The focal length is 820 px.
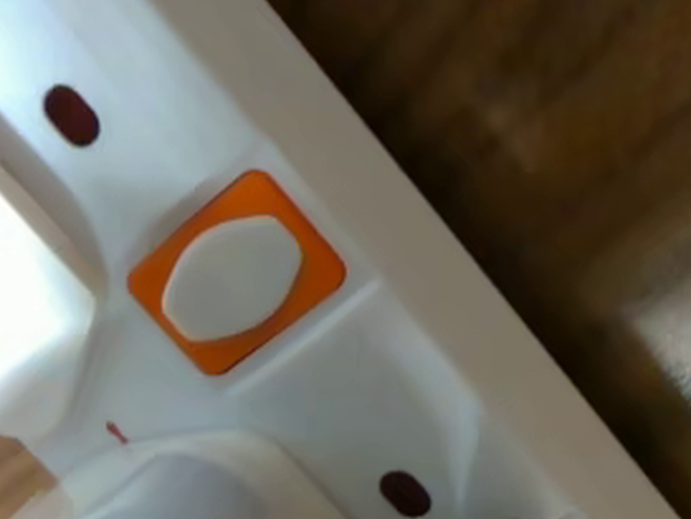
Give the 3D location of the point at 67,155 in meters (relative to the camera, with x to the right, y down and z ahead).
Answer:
(-0.030, -0.011, 0.095)

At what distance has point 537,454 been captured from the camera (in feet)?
0.304

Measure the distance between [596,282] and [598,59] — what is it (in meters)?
0.029

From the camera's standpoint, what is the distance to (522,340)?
0.330ft

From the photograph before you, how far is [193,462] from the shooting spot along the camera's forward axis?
0.099m

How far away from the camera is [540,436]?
0.310 ft

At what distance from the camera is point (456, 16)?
0.099 m

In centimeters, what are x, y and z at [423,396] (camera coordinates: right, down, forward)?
(0.9, 1.6, 9.3)

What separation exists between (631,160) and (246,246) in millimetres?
47

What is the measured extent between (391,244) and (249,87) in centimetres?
2.2

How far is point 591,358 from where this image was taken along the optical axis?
0.360 feet

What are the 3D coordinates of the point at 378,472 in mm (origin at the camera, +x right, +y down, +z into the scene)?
(4, 25, 97)

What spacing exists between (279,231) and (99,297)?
24mm

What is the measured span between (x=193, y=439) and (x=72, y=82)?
0.043m

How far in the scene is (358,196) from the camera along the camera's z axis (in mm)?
93

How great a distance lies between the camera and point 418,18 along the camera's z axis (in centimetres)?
10.1

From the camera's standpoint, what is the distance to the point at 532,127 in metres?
0.100

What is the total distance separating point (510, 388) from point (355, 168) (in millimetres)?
31
